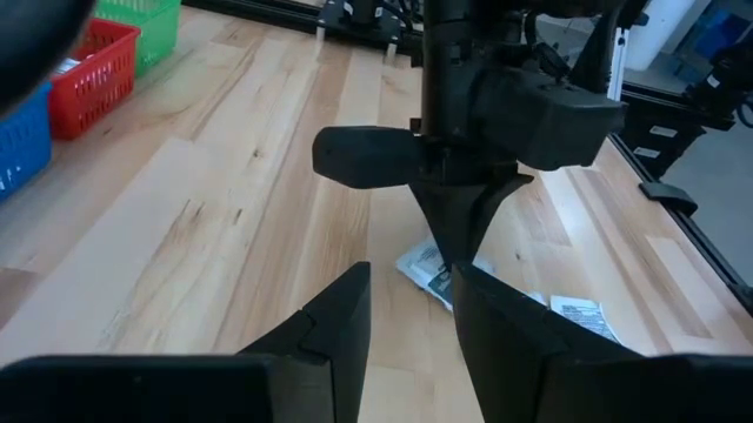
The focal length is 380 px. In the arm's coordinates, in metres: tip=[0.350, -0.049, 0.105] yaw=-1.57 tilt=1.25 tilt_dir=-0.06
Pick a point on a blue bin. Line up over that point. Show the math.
Blue bin: at (25, 127)
Where the gripper would land: below the image
Offset right in the image ≈ -0.222 m
Offset up in the image ≈ 0.141 m
Image right, in the arm's axes = (cos(yaw), sin(yaw)) = (cos(-1.57), sin(-1.57)) = (0.001, -1.000)
Image up, in the arm's axes = (-sin(yaw), cos(yaw)) = (1.000, 0.001)
Move = offset right * image right + offset up * image up = -0.222 * (0.001, -1.000) + 0.141 * (1.000, 0.001) = (0.141, 0.222) m
Target = tip + move = (0.350, -0.049) + (0.141, 0.222) = (0.491, 0.173) m
Length of the move = sqrt(0.141^2 + 0.222^2) = 0.263 m
Lined up before moving (within 0.02 m)? 0.263 >= 0.02, so no
